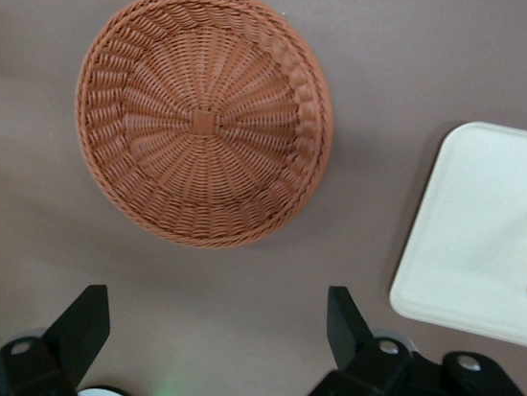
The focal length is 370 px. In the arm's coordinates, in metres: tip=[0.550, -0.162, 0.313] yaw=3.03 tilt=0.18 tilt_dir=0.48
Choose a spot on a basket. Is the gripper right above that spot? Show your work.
Basket: at (204, 107)
Going straight down, the gripper lands at: (274, 149)
Error right in the picture ≈ -0.085 m
Error up in the picture ≈ 0.049 m
Picture right, in the arm's axes = (cos(yaw), sin(yaw)) = (cos(3.03), sin(3.03)) = (-0.994, 0.111)
Picture up, in the arm's axes = (-sin(yaw), cos(yaw)) = (-0.111, -0.994)
Move = error right * picture right + error up * picture up = -0.085 * (-0.994, 0.111) + 0.049 * (-0.111, -0.994) = (0.079, -0.058) m
Goal = tip + move = (0.550, -0.162) + (0.079, -0.058) = (0.629, -0.220) m
Distance to move = sqrt(0.079^2 + (-0.058)^2) = 0.098 m
Lined up (within 0.02 m)? 0.098 >= 0.02, so no
